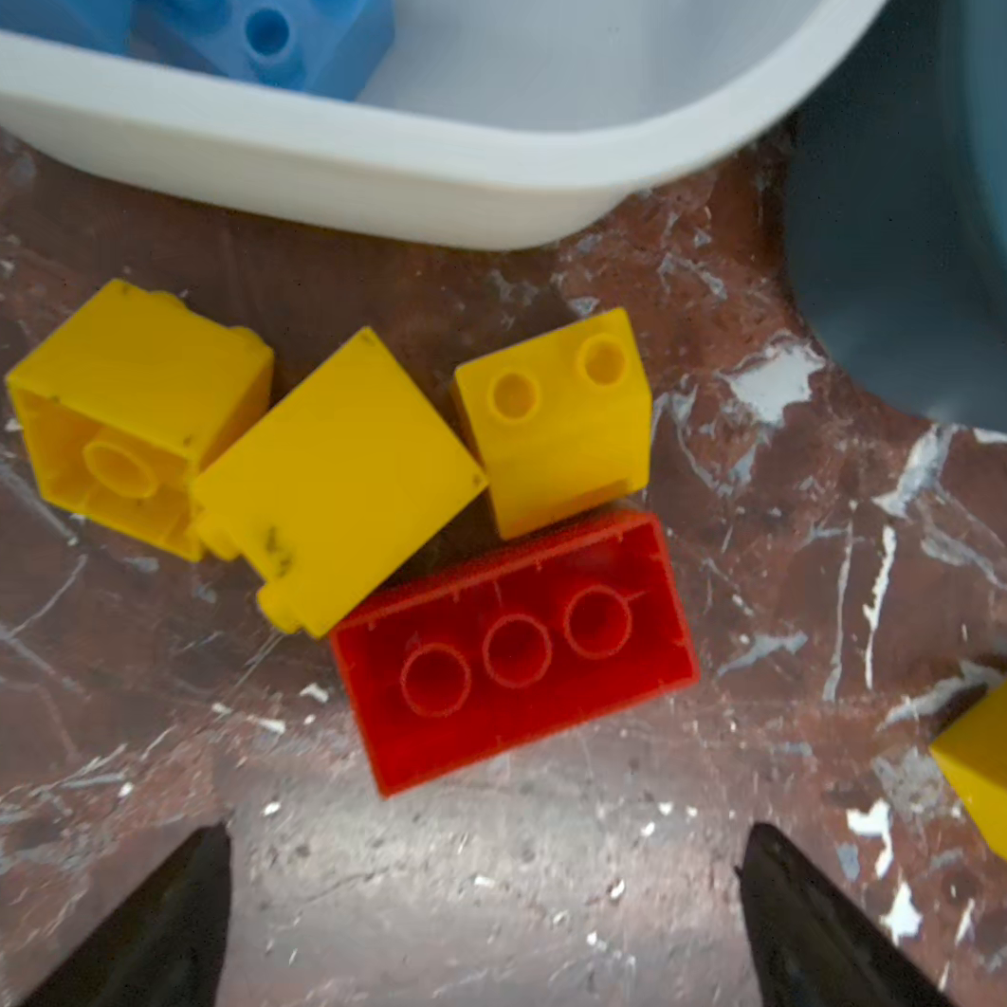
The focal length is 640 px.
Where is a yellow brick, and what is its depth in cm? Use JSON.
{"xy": [141, 389], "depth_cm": 10.5}
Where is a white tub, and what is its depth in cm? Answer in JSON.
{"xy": [515, 61], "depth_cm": 13.0}
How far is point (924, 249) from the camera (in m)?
0.091
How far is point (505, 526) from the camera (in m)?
0.124
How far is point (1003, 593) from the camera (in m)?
0.151
